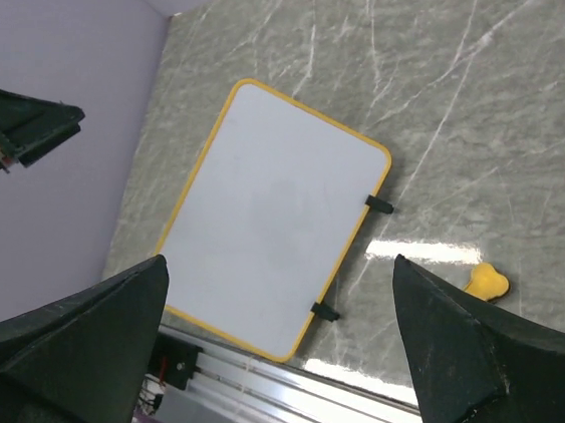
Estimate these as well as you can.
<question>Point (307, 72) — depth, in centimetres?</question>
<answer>64.1 cm.</answer>
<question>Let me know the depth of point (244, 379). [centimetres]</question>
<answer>55.0 cm.</answer>
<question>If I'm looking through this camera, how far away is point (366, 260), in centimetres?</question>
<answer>48.7 cm.</answer>
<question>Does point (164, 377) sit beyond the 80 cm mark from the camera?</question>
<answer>No.</answer>
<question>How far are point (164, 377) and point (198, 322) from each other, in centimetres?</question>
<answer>21.2 cm.</answer>
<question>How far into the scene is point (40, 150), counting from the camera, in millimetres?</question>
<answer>480 mm.</answer>
